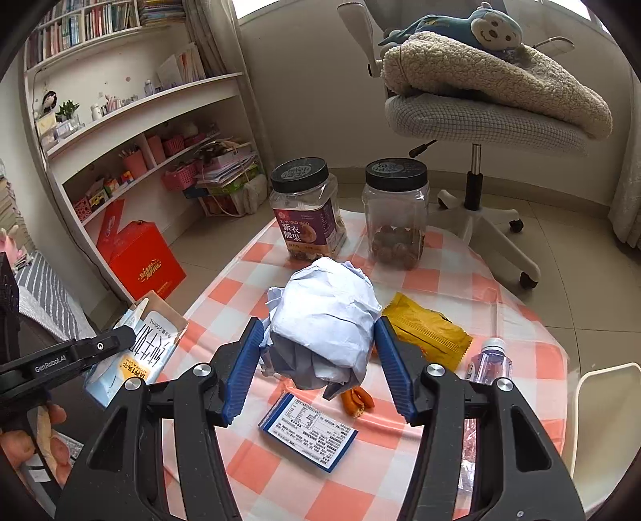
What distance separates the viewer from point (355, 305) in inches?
4.50

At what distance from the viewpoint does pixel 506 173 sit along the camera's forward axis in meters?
0.88

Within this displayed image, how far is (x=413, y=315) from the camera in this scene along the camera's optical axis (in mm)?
299

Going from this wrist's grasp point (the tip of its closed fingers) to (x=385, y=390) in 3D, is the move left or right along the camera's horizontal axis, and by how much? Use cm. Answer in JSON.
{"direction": "right", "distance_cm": 7.5}

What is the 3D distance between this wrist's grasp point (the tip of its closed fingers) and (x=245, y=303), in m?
0.31

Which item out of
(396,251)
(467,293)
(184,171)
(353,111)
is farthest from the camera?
(184,171)

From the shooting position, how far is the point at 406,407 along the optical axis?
6.5cm

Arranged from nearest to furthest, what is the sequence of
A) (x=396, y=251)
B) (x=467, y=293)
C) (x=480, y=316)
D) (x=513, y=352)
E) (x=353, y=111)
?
(x=513, y=352) < (x=480, y=316) < (x=467, y=293) < (x=396, y=251) < (x=353, y=111)

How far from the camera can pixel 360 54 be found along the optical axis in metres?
0.80

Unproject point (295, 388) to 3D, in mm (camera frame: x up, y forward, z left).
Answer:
(-156, 277, 31)

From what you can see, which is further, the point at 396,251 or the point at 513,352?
the point at 396,251

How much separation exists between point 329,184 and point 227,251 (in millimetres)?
798

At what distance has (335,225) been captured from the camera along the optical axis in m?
0.42

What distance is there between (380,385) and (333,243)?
25.1cm

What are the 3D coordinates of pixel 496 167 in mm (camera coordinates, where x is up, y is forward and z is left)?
(450, 894, -842)

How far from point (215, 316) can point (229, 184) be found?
0.92 meters

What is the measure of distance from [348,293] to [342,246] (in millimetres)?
352

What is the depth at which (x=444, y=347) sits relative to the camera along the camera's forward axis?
0.25 m

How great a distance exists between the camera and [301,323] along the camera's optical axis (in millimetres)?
103

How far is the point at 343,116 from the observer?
104.2cm

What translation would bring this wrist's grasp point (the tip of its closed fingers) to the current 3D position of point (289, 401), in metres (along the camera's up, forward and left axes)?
(-0.122, 0.119, 0.037)

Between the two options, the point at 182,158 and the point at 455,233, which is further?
the point at 182,158

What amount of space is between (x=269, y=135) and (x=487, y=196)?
3.900 ft

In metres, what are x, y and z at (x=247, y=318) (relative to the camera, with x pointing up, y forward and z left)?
(-0.091, 0.383, 0.118)

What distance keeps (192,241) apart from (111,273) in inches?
23.31

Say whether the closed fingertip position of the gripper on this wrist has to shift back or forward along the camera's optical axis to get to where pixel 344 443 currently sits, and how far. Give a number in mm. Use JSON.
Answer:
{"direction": "forward", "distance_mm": 74}

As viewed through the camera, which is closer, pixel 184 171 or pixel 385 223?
pixel 385 223
